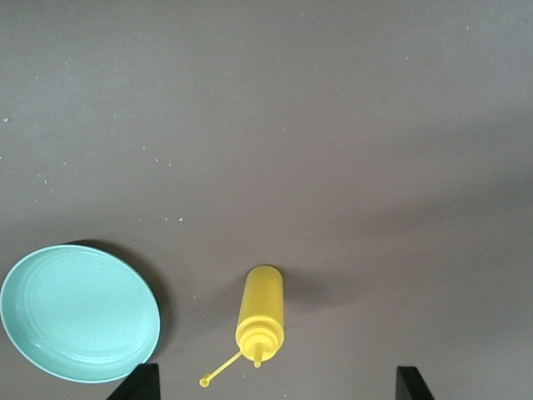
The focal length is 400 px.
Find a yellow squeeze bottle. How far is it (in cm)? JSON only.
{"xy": [259, 335], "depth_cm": 38.3}
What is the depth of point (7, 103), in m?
0.46
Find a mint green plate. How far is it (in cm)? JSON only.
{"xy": [79, 312], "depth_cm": 53.2}
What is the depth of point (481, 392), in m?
0.59
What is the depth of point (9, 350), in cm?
55.3
